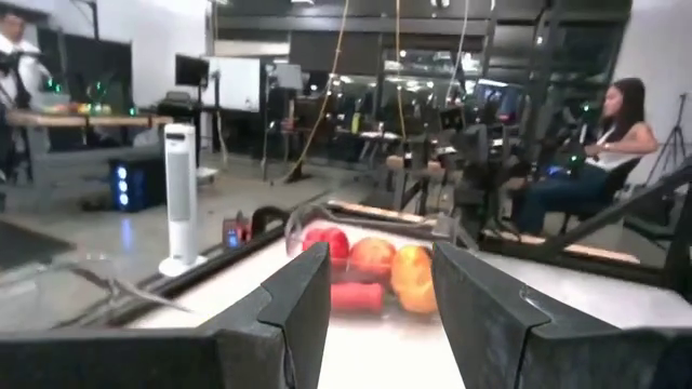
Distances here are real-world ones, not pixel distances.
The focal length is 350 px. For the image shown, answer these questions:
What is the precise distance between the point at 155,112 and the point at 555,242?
4222 millimetres

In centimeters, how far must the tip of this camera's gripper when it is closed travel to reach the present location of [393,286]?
38.7

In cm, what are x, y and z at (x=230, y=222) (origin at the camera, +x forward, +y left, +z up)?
(221.9, 75.3, -15.3)

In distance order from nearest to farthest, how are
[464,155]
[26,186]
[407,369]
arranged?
[407,369]
[464,155]
[26,186]

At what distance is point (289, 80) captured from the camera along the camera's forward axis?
16.399ft

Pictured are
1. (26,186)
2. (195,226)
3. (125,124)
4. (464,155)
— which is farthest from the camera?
(125,124)

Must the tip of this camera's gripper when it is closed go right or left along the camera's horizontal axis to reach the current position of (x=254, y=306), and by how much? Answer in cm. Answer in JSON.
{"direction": "left", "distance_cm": 2.8}

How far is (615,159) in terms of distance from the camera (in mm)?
2255

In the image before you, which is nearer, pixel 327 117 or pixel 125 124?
pixel 125 124

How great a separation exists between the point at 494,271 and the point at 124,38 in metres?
5.438

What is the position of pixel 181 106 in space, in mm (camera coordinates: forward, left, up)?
(4184, 2023, 1099)

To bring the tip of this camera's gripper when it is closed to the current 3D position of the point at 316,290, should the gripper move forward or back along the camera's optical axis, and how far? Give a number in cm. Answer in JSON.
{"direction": "back", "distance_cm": 3.1}

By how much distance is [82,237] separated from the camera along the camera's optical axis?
2.785 m

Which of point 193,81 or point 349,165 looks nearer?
point 193,81

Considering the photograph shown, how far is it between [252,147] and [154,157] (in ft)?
6.832

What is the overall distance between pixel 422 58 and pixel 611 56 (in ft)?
7.584

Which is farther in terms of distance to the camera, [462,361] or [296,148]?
[296,148]

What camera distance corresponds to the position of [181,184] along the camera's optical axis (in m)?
2.310

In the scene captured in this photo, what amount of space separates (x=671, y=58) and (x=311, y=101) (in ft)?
14.804

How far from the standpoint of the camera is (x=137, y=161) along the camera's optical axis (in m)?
3.390

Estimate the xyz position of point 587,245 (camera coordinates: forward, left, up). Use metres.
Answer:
(0.819, -0.562, -0.113)

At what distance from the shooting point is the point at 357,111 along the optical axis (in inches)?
197.13

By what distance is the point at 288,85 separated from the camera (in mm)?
5017

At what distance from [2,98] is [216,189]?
6.787 feet

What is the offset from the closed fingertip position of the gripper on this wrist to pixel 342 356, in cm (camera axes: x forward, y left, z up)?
(28.9, 1.9, -16.2)

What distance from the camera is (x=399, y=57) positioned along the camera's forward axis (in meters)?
4.833

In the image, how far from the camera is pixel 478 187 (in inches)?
27.75
